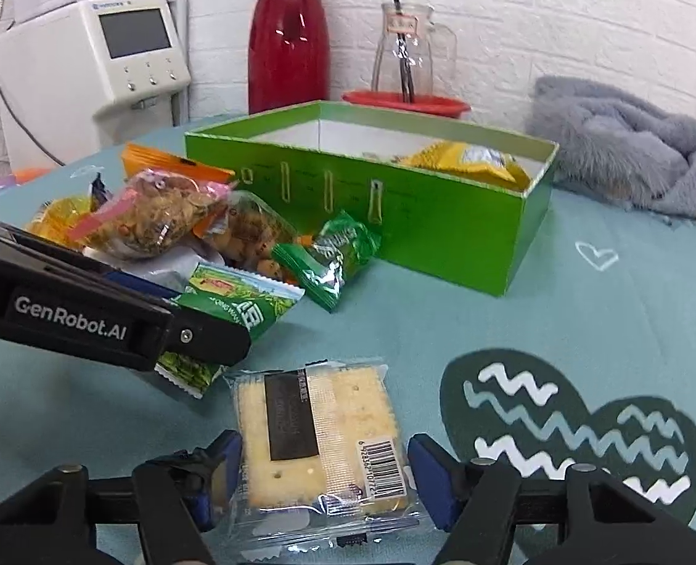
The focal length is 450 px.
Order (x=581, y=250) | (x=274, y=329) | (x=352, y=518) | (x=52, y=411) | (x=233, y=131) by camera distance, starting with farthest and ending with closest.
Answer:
(x=233, y=131) > (x=581, y=250) > (x=274, y=329) > (x=52, y=411) > (x=352, y=518)

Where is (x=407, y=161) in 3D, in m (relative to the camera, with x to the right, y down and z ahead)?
(0.043, -0.088, 0.324)

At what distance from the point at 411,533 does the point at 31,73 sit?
1.038 m

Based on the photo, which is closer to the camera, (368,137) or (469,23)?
(368,137)

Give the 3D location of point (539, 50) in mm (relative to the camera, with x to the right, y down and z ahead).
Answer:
(300, -370, 611)

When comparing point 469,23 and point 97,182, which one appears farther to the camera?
point 469,23

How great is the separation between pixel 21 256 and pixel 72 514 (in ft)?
0.250

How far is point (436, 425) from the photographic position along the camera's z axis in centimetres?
18.9

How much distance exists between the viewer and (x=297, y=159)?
0.315 metres

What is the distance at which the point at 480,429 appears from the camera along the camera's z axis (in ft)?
0.611

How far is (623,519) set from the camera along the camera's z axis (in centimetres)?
6.4

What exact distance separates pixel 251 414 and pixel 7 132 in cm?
111.5

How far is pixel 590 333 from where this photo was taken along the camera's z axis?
25.4 centimetres

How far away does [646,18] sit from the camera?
50.7 cm

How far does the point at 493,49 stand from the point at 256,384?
68.8 cm

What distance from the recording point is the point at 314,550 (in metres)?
0.123

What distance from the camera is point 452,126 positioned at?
1.473ft

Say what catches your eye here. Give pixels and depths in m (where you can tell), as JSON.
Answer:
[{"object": "white appliance", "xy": [93, 69], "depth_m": 0.658}, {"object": "clear-wrapped cracker packet", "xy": [321, 432]}]
